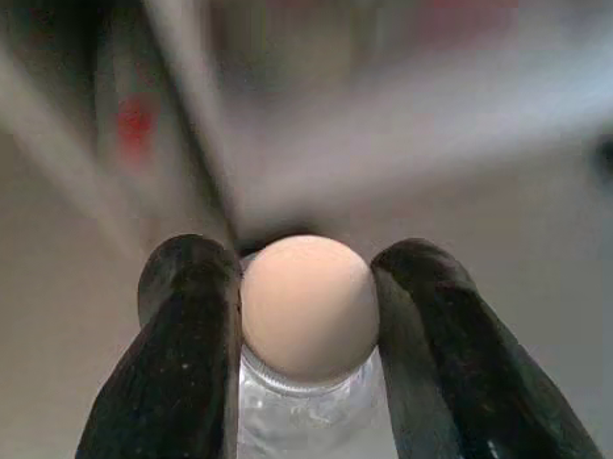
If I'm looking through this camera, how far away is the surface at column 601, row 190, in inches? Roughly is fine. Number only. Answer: 32
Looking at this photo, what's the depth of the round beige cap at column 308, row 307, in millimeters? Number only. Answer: 92
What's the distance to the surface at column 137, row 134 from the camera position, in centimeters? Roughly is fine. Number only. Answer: 57
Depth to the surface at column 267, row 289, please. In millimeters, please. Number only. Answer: 93
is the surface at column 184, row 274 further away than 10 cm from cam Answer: No
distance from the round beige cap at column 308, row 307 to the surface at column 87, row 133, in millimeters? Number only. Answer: 542
